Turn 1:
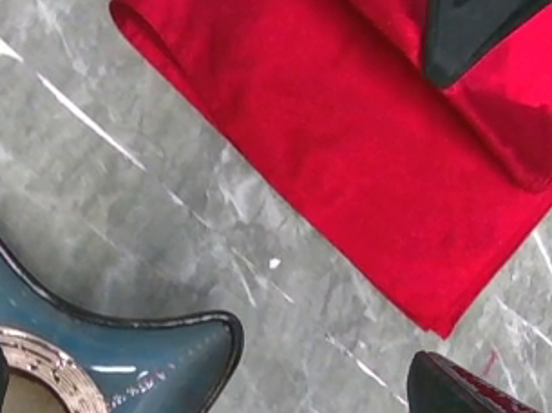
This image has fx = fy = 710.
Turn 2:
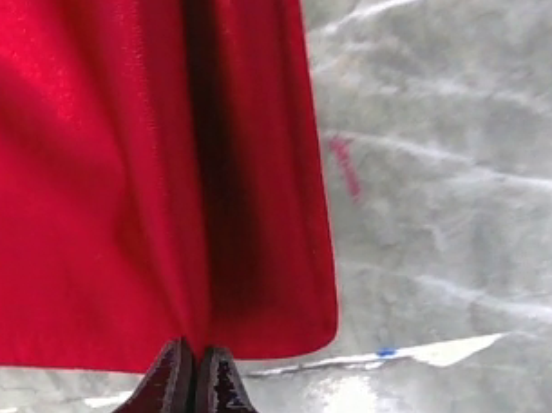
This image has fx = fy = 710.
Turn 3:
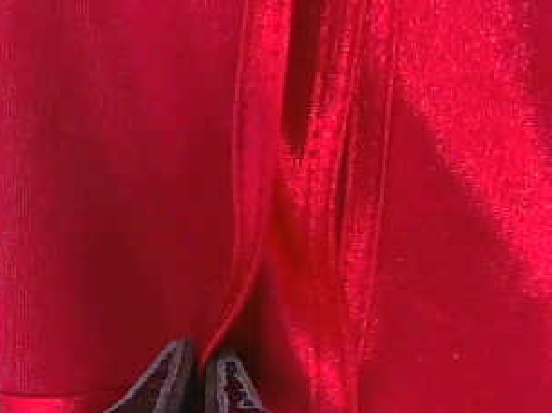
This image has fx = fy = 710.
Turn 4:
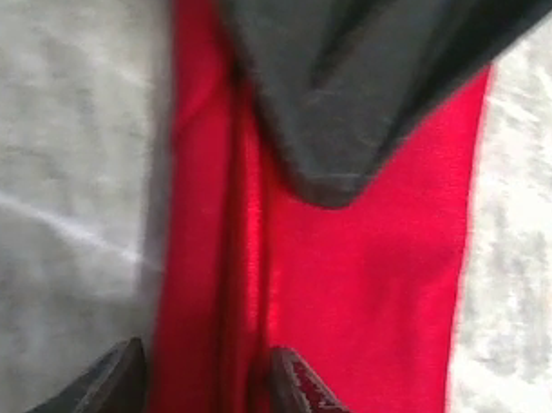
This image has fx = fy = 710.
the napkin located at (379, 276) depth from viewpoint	17.6 centimetres
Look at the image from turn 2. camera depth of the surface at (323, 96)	16.7 centimetres
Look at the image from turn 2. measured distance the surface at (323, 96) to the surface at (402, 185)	2.7 centimetres
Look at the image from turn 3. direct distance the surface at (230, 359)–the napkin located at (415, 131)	5.5 centimetres
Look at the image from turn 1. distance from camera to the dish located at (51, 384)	29.2 centimetres
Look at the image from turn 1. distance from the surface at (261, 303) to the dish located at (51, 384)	10.5 centimetres
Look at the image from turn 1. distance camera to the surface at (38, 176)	31.3 centimetres
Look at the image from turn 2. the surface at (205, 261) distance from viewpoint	16.9 centimetres
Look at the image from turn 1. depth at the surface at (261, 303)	33.9 centimetres
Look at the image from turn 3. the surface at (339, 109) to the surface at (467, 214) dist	3.1 centimetres
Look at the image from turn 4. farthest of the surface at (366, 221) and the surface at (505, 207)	the surface at (505, 207)
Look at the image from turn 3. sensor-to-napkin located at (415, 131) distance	13.6 centimetres
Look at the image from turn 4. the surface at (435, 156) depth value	18.4 centimetres
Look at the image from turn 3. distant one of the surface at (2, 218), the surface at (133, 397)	the surface at (2, 218)
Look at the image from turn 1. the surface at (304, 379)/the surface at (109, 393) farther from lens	the surface at (304, 379)
